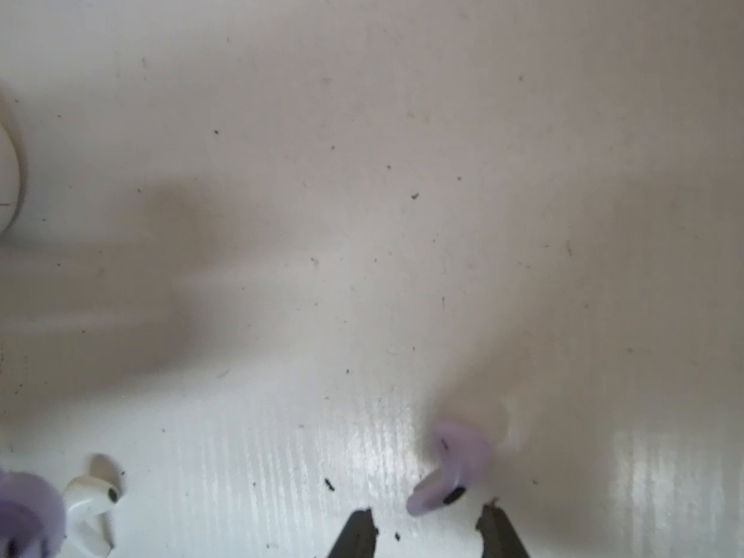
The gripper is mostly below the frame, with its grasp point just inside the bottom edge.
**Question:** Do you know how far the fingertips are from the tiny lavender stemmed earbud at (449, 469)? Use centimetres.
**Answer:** 2.0 cm

